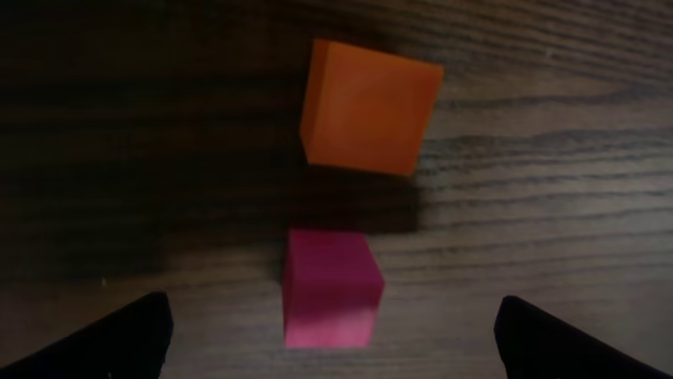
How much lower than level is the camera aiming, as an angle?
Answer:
~63°
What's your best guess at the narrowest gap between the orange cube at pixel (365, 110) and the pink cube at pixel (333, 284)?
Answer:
~3.0 cm
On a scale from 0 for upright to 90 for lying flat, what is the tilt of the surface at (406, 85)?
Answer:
~89°
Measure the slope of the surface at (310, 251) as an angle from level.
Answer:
~89°
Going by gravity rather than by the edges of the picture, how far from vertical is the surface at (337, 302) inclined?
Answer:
~88°
